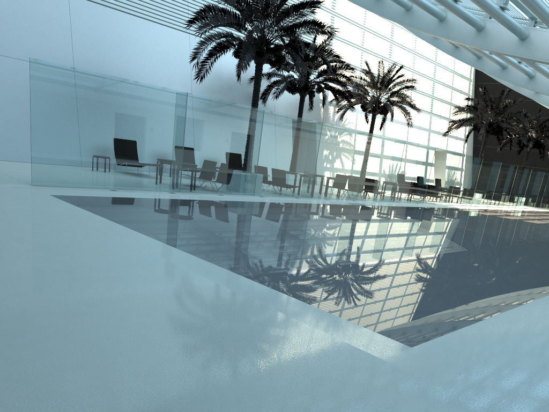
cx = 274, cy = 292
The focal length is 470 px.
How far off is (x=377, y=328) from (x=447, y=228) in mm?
10699

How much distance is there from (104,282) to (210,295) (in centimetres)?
106

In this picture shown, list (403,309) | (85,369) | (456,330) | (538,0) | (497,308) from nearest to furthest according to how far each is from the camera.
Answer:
(85,369) < (456,330) < (403,309) < (497,308) < (538,0)

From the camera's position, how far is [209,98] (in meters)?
13.0

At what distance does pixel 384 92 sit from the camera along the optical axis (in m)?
24.8

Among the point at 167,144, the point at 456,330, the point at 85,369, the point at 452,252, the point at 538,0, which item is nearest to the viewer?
the point at 85,369

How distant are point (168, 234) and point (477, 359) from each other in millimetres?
5170

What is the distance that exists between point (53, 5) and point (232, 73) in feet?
26.0

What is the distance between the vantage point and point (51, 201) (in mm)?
9057

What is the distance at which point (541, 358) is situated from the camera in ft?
13.9

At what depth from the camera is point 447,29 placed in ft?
33.6

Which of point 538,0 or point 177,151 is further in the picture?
point 177,151

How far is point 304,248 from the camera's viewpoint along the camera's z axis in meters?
7.98

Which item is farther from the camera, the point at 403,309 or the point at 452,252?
the point at 452,252

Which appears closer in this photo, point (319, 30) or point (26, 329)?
point (26, 329)

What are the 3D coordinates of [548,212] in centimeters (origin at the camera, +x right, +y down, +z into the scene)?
(1887, -553, 3222)

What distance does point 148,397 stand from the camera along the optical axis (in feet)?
8.96

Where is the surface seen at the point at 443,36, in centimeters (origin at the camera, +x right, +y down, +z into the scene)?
(374, -567, 1033)

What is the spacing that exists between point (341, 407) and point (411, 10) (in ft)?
36.2

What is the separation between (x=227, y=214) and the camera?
35.0 ft

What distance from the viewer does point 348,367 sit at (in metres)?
3.51

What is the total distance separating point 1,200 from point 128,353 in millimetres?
6577

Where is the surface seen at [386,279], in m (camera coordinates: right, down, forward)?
(1.59, -0.19, 6.60)
